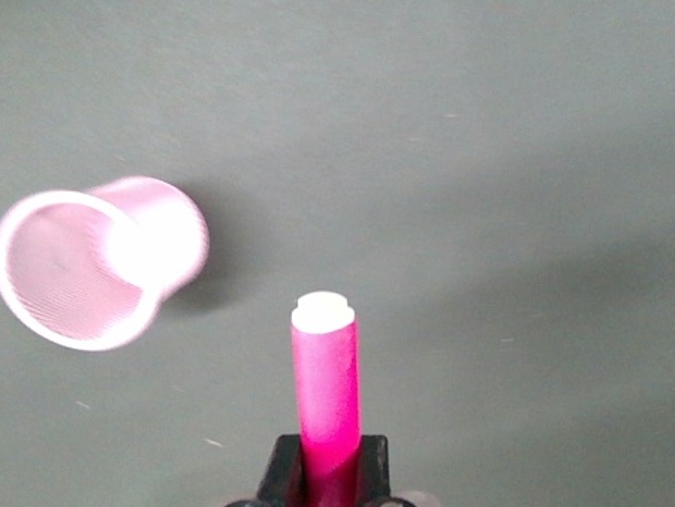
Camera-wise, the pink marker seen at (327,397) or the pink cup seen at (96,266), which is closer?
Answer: pink marker
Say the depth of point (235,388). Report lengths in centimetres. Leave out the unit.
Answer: 43.6
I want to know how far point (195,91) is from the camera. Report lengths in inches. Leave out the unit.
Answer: 15.2
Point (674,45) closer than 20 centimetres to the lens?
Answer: no
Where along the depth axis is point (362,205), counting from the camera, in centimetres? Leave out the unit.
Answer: 39.2
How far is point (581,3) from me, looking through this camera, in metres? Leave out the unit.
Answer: 0.347
